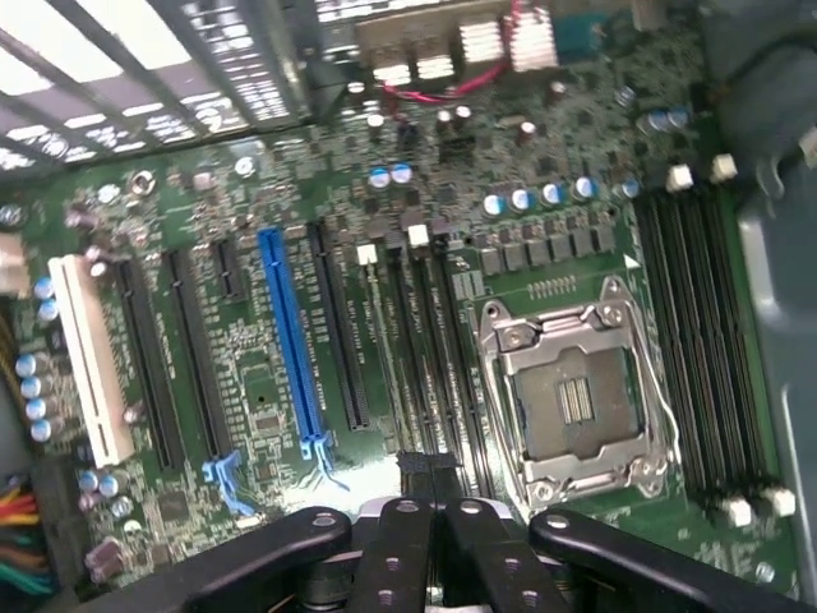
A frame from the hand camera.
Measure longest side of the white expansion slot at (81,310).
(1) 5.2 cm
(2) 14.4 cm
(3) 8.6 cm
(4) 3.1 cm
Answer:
3
